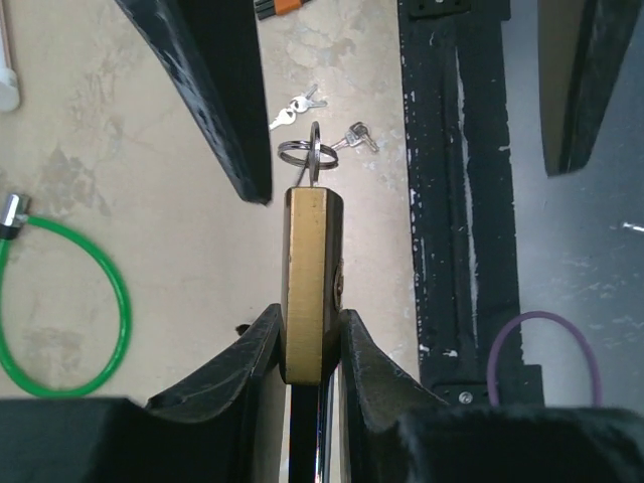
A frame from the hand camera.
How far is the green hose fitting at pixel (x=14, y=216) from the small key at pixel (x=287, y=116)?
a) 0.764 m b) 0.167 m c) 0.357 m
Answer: c
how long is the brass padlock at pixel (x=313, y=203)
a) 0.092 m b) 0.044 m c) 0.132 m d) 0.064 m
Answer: b
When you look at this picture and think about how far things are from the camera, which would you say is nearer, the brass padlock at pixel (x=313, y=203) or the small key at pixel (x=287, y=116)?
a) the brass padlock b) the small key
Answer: a
